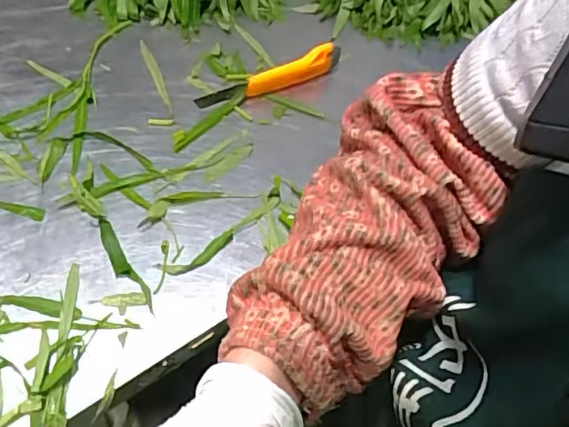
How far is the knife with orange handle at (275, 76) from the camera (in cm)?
66.5
